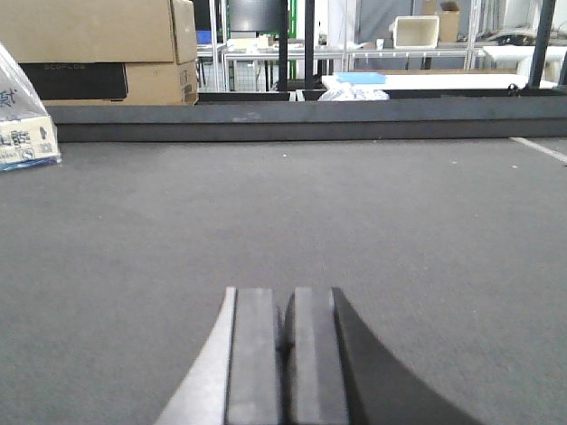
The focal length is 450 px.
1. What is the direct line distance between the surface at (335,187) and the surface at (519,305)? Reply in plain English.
Close to 32.7 cm.
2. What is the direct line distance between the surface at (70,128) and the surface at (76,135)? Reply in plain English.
Close to 1.6 cm.
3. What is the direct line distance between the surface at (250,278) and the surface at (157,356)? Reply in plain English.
Close to 12.6 cm.
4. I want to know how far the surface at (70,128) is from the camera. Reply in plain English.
It's roughly 93.2 cm from the lens.
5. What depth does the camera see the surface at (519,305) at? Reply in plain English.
It's 38.5 cm away.
